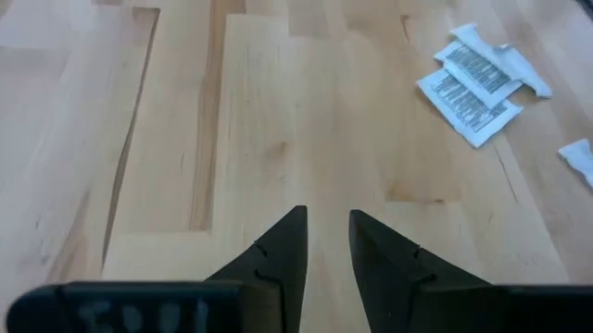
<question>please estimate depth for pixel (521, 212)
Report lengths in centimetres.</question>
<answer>16.3 centimetres</answer>
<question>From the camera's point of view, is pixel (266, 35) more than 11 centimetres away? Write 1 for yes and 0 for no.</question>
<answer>1</answer>
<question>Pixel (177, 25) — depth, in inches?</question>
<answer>7.7 inches</answer>
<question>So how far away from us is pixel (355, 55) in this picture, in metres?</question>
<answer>0.203 metres</answer>
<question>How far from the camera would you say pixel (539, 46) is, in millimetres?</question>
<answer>235 millimetres</answer>
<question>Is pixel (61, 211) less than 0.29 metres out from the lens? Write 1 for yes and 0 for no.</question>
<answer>1</answer>
